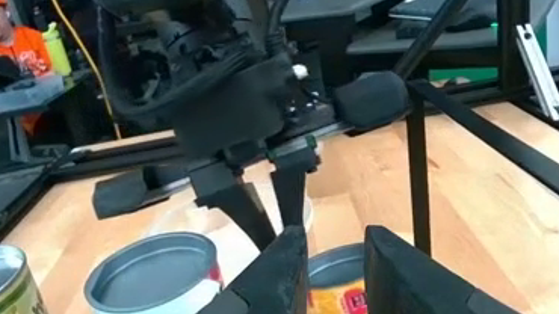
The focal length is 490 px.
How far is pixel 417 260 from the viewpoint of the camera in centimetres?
8.6

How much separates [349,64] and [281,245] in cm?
98.8

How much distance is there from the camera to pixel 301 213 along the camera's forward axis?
28.5 centimetres

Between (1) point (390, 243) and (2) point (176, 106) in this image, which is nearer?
(1) point (390, 243)

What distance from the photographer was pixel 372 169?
606mm

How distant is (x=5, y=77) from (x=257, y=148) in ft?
6.77

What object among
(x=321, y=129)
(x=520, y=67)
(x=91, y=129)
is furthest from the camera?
(x=91, y=129)

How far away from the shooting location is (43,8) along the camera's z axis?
3235 mm

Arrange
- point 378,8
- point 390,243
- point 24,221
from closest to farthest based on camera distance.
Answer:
1. point 390,243
2. point 24,221
3. point 378,8

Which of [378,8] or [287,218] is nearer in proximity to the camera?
[287,218]

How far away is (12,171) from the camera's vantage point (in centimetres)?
356.3

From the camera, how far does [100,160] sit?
2.580ft

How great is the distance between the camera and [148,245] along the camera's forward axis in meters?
0.27

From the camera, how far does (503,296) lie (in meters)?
0.36

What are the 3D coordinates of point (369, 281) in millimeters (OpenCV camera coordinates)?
(18, 25, 97)

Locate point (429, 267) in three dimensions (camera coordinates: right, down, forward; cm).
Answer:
(2.6, 1.9, 8.2)

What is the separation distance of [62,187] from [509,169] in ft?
2.04

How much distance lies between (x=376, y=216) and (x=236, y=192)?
0.26 meters

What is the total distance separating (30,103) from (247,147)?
185.9cm

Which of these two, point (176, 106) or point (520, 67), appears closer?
point (176, 106)

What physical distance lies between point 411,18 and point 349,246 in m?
0.80

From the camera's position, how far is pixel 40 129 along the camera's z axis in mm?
2500

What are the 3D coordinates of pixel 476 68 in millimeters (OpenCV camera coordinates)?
(359, -161, 883)
